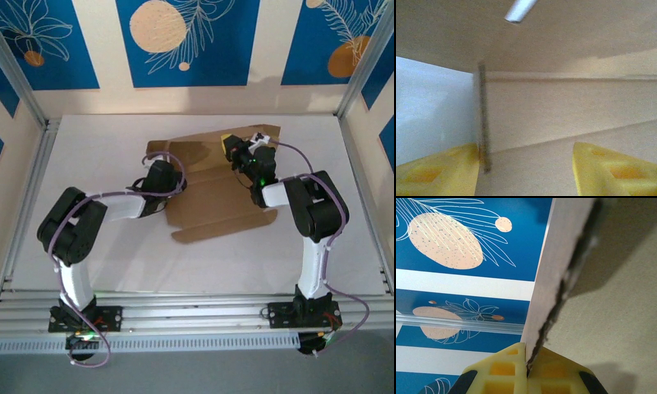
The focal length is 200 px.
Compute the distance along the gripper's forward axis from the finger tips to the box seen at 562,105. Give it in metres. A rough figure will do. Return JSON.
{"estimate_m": 0.07}
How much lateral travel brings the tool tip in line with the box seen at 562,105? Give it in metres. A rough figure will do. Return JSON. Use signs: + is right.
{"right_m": 0.03}
